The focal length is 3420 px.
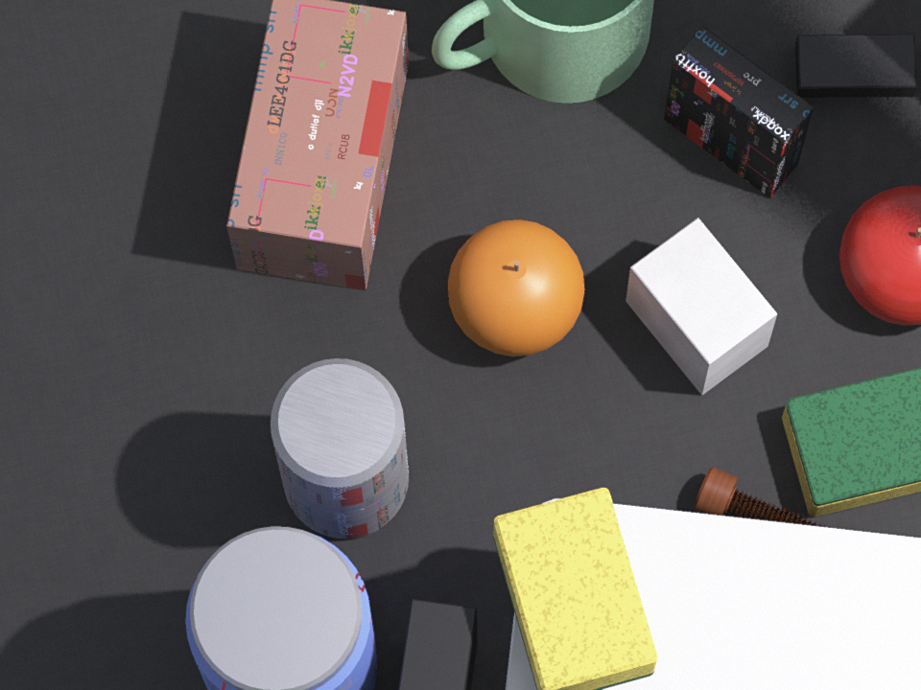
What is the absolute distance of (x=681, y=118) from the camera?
1.837 m

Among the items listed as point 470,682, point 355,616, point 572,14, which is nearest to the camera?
point 355,616

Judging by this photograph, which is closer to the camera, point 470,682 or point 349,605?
point 349,605

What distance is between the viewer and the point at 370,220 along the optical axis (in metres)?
1.791

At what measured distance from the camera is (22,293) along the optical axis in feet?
6.018

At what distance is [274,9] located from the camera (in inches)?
70.72

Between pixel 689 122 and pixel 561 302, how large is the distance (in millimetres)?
134

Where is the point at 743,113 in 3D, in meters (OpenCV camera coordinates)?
(0.146, -0.120, 1.765)

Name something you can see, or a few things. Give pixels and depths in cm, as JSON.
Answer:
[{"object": "box", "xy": [318, 141], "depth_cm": 177.6}, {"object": "mug", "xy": [552, 48], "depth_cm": 178.6}]

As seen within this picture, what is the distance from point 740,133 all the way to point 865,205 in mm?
76

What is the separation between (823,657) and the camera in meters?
1.678

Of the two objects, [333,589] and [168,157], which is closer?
[333,589]

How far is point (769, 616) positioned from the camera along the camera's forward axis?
1.683 meters

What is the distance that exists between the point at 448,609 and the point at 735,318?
22.0 cm

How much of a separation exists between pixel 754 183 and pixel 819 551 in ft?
0.795

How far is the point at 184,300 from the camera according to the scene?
1.833 m

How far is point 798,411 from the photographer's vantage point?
1.780 metres

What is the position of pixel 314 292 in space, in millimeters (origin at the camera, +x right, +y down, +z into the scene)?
(-78, -28, 1833)
